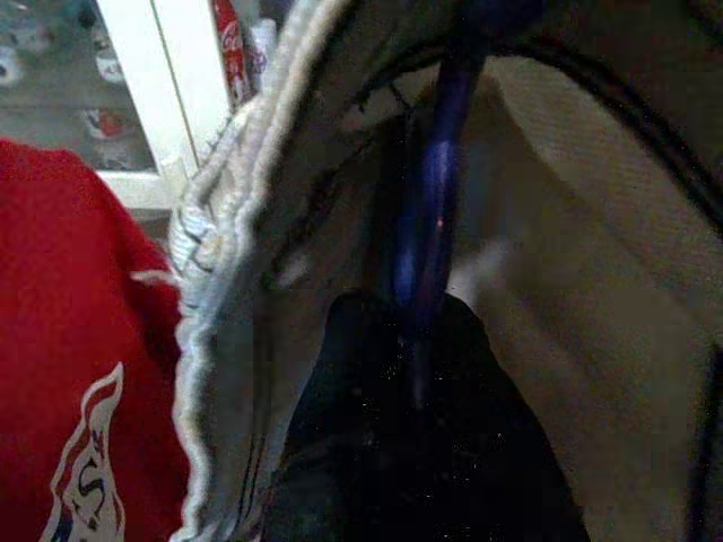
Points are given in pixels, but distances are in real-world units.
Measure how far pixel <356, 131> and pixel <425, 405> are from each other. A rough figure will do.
about 42 mm
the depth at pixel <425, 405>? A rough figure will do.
about 65 mm
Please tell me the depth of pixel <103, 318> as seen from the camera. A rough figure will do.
about 257 mm
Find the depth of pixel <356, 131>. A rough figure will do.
about 69 mm
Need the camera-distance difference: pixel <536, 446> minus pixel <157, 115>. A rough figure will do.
about -517 mm
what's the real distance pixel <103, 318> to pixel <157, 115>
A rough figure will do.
about 409 mm
